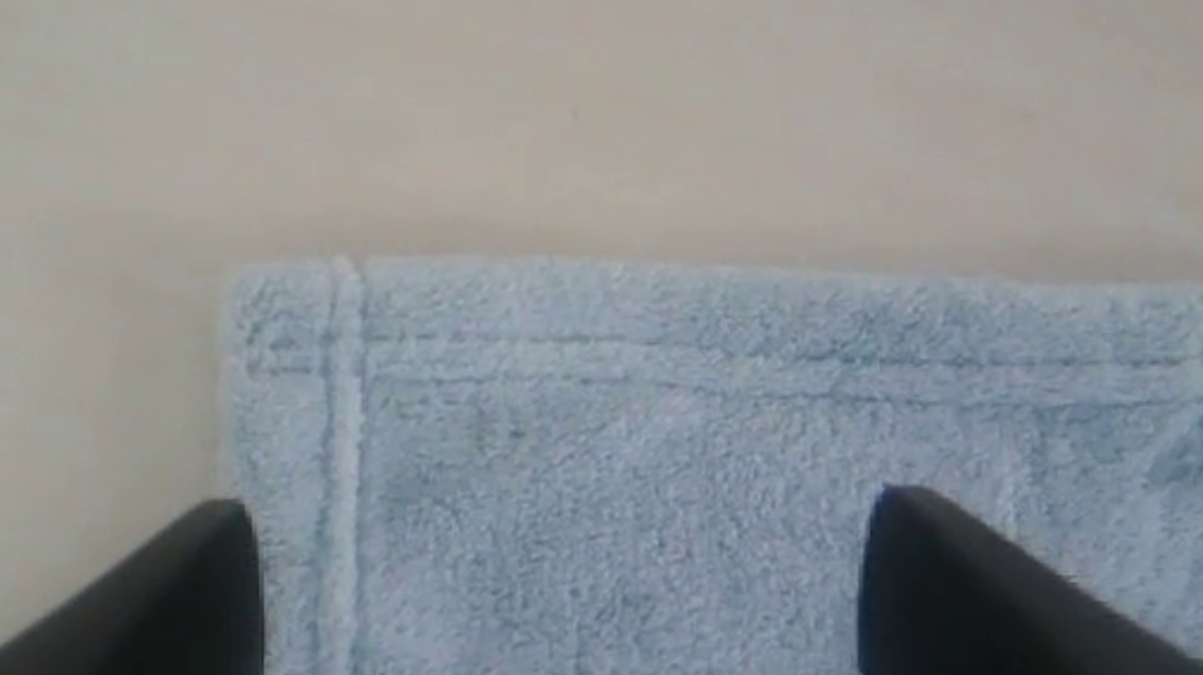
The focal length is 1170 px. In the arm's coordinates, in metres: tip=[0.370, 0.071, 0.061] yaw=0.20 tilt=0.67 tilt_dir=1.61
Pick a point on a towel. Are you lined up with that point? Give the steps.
Towel: at (640, 564)
Spot straight below the gripper: (512, 653)
Offset right in the image ≈ 0.021 m
Offset up in the image ≈ 0.014 m
Image right, in the arm's axes = (cos(yaw), sin(yaw)) = (cos(0.20), sin(0.20)) = (0.980, 0.199)
Image up, in the arm's axes = (-sin(yaw), cos(yaw)) = (-0.199, 0.980)
Move = offset right * image right + offset up * image up = 0.021 * (0.980, 0.199) + 0.014 * (-0.199, 0.980) = (0.018, 0.018) m
Goal = tip + move = (0.370, 0.071) + (0.018, 0.018) = (0.388, 0.089) m
Distance to move = sqrt(0.018^2 + 0.018^2) = 0.025 m
Lined up (within 0.02 m)? 0.025 >= 0.02, so no
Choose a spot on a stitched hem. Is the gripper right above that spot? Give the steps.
Stitched hem: at (343, 519)
Spot straight below the gripper: (512, 653)
Offset right in the image ≈ -0.029 m
Offset up in the image ≈ 0.021 m
Image right, in the arm's axes = (cos(yaw), sin(yaw)) = (cos(0.20), sin(0.20)) = (0.980, 0.199)
Image up, in the arm's axes = (-sin(yaw), cos(yaw)) = (-0.199, 0.980)
Move = offset right * image right + offset up * image up = -0.029 * (0.980, 0.199) + 0.021 * (-0.199, 0.980) = (-0.033, 0.015) m
Goal = tip + move = (0.370, 0.071) + (-0.033, 0.015) = (0.337, 0.086) m
Distance to move = sqrt((-0.033)^2 + 0.015^2) = 0.036 m
Lined up (within 0.02 m)? 0.036 >= 0.02, so no
